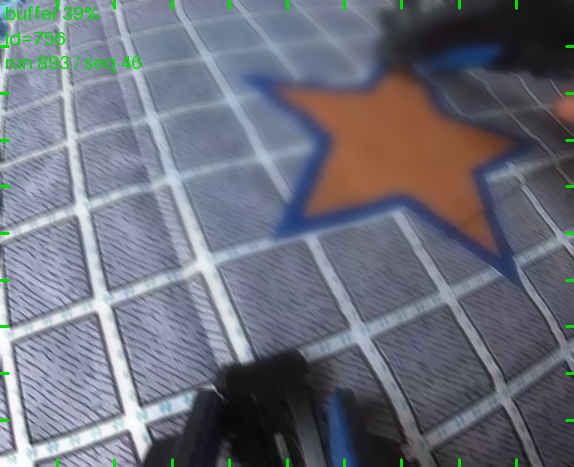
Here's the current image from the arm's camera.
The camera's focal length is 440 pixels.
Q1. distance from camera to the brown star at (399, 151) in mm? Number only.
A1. 199

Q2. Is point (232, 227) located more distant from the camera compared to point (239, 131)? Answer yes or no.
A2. no

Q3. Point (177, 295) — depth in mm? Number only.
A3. 144

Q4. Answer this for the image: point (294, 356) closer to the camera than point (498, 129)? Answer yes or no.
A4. yes

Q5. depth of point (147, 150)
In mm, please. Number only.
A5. 182

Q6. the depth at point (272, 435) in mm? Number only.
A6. 112

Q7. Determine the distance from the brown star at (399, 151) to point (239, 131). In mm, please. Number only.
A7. 74

